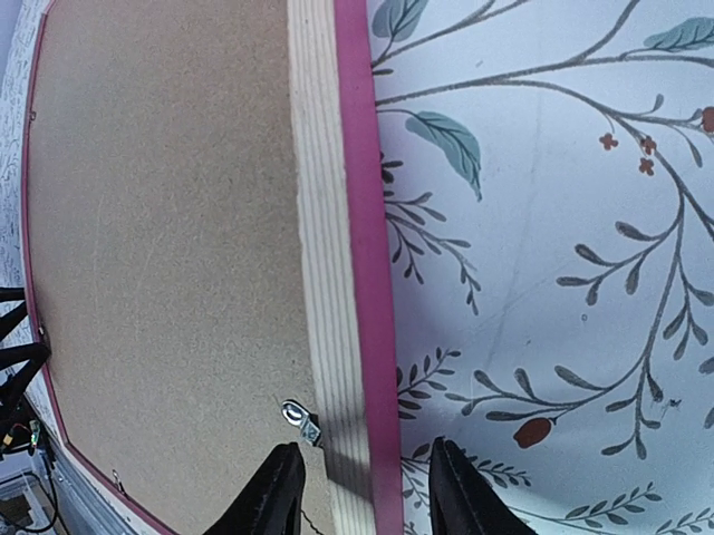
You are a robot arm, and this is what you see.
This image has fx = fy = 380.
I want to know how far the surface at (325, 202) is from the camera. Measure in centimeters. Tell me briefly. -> About 8.9 cm.
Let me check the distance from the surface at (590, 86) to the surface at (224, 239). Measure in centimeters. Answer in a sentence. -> I get 11.5 cm.
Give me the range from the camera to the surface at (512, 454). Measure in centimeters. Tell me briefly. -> Around 8.9 cm.
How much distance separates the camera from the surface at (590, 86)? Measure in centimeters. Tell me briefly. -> 7.1 cm or so.
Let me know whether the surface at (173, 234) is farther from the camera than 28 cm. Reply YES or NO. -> NO.
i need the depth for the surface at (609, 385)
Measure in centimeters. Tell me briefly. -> About 7.6 cm from the camera.
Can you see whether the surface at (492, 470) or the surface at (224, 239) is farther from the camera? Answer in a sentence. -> The farther one is the surface at (224, 239).
